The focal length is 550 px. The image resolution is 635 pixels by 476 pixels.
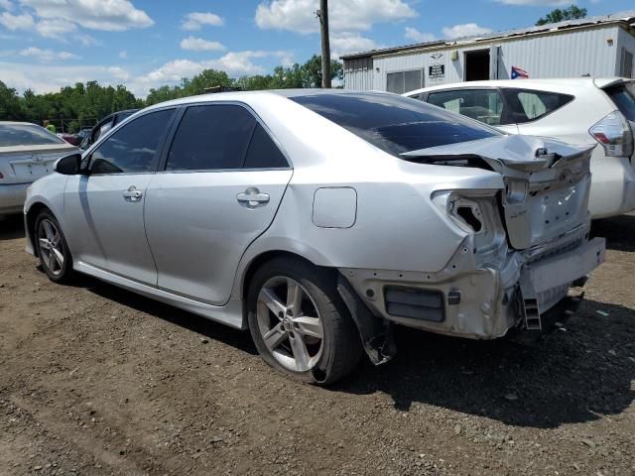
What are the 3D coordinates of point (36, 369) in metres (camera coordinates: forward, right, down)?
(3.38, -1.73, 0.81)

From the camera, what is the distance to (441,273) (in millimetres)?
2369

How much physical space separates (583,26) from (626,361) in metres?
11.6

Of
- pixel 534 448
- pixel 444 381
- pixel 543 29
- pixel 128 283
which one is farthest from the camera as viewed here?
pixel 543 29

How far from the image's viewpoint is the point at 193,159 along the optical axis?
351 cm

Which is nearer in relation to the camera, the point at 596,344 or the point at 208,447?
the point at 208,447

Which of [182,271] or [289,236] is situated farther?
[182,271]

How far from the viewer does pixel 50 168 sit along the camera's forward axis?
7.69 metres

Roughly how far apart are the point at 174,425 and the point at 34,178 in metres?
5.90

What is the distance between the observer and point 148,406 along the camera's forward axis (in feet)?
9.52

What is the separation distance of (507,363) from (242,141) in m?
2.01

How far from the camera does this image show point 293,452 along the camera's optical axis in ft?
8.07

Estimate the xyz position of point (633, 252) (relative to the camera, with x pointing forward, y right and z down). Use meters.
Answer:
(5.39, 3.10, 0.14)

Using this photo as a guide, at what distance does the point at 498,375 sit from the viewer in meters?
3.04

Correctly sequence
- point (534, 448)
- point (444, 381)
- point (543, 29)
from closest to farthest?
point (534, 448)
point (444, 381)
point (543, 29)

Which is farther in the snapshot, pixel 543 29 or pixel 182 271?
pixel 543 29

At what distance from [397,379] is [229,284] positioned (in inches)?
43.4

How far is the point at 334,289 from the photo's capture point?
2748 millimetres

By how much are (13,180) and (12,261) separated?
1.65 meters

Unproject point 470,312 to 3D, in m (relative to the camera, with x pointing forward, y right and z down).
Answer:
(2.39, 0.67, 0.33)

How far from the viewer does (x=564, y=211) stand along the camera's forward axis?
290 centimetres

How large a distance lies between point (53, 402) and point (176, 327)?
107 cm

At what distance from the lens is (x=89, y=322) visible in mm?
4094
